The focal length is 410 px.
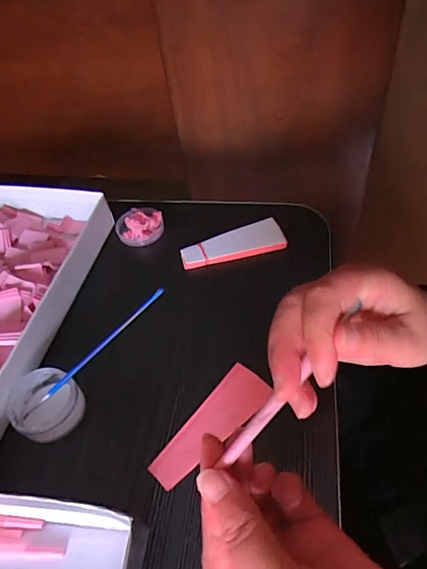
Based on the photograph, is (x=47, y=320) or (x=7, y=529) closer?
(x=7, y=529)

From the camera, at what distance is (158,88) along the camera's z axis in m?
0.708

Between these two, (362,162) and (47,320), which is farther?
(362,162)

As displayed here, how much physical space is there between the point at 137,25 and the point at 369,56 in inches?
14.64

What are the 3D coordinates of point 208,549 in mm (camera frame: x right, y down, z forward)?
(-2, 132, 205)

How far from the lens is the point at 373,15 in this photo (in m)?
0.494

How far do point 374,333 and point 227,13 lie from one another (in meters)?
0.474

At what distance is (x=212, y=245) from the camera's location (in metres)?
0.440

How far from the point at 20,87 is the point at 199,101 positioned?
365mm

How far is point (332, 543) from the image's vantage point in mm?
211

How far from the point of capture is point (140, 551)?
0.894 feet

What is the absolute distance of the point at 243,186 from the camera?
798 mm

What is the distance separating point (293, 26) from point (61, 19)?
380mm

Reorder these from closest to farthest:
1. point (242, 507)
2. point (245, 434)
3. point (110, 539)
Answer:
point (242, 507)
point (245, 434)
point (110, 539)

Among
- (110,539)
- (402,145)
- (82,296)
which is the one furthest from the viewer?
(402,145)

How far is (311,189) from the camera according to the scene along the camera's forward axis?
0.781 metres

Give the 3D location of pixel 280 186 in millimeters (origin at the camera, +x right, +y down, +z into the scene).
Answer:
(131, -190, 784)

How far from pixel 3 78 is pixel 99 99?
175 mm

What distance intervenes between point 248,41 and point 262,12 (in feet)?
0.194

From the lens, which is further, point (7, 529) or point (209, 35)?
point (209, 35)

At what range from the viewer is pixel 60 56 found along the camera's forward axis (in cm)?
72.4

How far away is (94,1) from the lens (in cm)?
63.2

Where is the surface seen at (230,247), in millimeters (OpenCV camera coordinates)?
(19, -39, 435)
